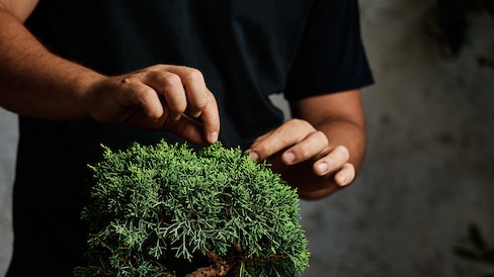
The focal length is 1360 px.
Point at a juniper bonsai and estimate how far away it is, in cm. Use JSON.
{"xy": [188, 225], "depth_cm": 159.9}
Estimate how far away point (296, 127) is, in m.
1.72
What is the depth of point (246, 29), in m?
2.07
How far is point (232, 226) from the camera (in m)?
1.62
